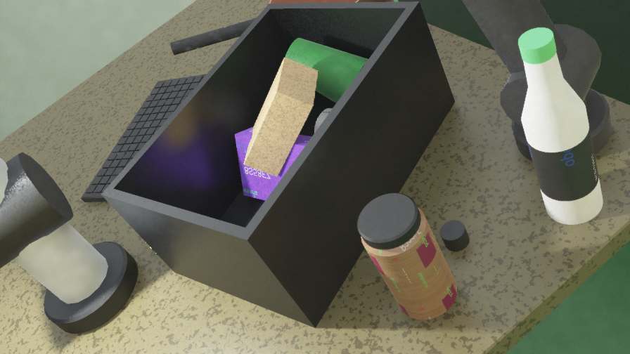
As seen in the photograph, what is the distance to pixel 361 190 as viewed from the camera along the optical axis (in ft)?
2.586

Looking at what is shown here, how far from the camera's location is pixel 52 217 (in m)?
0.818

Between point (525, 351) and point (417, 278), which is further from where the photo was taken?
point (525, 351)

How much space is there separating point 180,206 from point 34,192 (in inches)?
7.36

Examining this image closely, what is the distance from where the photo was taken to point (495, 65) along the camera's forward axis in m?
0.946

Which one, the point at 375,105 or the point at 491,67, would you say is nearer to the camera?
the point at 375,105

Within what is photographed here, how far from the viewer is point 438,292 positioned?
67.8 cm

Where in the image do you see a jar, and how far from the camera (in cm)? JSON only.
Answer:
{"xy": [407, 256], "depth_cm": 63.0}

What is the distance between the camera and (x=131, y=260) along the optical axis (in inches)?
37.42

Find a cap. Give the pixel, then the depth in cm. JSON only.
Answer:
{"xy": [454, 235], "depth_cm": 74.3}

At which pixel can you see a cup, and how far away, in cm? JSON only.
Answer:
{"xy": [328, 66], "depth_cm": 88.3}

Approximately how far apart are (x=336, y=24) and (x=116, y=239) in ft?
1.553

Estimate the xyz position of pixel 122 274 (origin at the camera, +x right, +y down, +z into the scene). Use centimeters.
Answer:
(-26.6, 13.6, 91.7)

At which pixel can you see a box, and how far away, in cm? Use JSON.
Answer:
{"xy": [282, 116], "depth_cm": 81.7}

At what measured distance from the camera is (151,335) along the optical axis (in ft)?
2.826

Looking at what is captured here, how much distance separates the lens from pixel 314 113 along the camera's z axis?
1.040m

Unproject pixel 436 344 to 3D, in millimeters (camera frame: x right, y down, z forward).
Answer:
(126, 173, 685)

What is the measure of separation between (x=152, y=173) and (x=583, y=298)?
1.131 m

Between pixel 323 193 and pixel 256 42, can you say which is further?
pixel 256 42

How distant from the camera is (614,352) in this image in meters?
1.441

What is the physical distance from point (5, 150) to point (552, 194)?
1.156m
